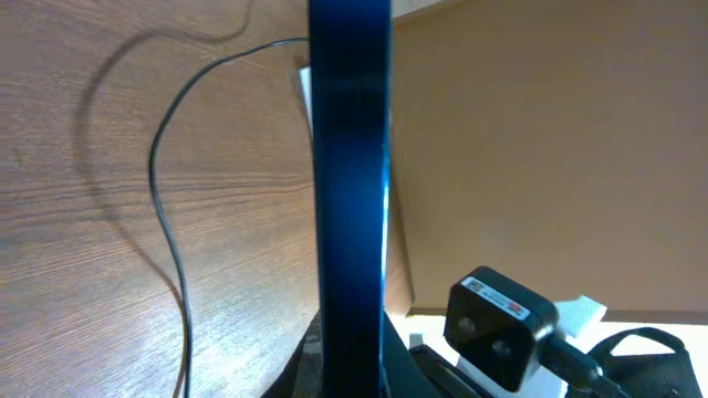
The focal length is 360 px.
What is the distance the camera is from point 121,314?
0.915 feet

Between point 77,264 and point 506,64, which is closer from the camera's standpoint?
point 77,264

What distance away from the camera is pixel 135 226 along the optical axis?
299 mm

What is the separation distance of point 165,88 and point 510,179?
0.81m

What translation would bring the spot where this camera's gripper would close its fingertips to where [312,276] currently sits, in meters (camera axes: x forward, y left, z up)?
(0.449, 0.063, -0.083)

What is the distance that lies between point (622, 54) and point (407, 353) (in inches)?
38.89

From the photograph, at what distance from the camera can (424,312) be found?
3.223 ft

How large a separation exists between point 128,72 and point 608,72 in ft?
3.04

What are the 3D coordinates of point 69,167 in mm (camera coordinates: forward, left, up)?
(259, 208, 23)

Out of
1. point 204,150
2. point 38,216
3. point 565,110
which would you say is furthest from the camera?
point 565,110

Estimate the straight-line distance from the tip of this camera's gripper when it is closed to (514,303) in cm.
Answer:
10.9

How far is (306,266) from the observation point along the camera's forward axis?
21.08 inches

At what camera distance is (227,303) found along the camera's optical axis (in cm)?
38.2

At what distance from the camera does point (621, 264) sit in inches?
32.89

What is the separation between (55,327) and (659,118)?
1.05 m

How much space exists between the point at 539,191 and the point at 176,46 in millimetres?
836

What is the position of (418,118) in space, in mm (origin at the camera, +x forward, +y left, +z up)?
(990, -175, 223)

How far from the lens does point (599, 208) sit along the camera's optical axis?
0.84m

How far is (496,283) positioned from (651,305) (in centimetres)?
91.0

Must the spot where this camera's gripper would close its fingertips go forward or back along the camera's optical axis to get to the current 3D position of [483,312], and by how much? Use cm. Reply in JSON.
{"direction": "forward", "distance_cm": 8.1}

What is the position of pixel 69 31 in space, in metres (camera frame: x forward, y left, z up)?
(0.271, 0.218, 0.128)

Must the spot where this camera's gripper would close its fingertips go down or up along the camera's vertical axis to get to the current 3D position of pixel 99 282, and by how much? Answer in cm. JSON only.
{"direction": "down", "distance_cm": 2.9}

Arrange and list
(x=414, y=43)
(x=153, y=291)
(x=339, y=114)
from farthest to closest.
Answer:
1. (x=414, y=43)
2. (x=153, y=291)
3. (x=339, y=114)

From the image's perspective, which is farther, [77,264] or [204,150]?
[204,150]

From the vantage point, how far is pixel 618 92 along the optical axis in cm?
79.6

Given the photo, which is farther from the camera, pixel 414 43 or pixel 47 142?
pixel 414 43

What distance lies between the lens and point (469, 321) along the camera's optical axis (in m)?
0.18
